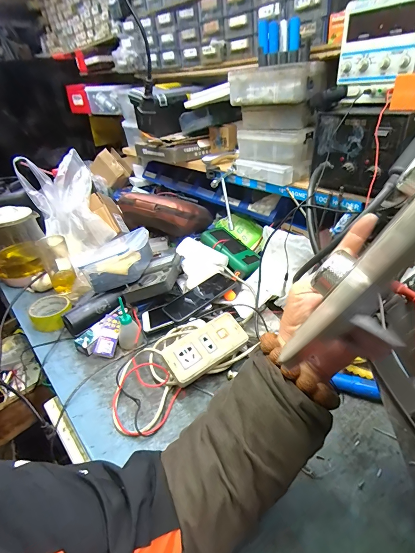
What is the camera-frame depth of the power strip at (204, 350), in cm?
54.5
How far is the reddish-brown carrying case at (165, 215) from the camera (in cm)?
89.8
